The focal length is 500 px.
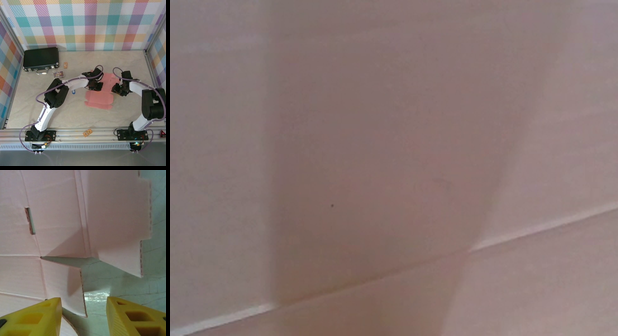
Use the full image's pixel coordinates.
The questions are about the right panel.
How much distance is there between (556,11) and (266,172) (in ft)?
0.208

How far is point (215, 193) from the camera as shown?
79 millimetres

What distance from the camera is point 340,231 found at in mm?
87

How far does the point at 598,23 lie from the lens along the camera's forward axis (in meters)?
0.103

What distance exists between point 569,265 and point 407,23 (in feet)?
0.196

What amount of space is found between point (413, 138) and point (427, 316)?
0.112 ft

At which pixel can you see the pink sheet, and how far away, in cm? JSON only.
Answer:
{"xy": [312, 102], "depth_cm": 8.4}

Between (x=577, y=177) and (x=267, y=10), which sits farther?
(x=577, y=177)

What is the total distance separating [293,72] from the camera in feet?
0.271

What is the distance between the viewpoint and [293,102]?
0.272 ft

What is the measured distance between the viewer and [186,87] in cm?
7.7

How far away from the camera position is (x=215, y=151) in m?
0.079

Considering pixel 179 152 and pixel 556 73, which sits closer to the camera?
pixel 179 152

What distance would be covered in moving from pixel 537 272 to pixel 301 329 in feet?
0.162

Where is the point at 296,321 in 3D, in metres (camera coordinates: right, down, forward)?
(-0.017, 0.027, 0.084)

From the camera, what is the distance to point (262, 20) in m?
0.081

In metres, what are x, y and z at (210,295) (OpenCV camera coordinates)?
(-0.030, 0.021, 0.079)
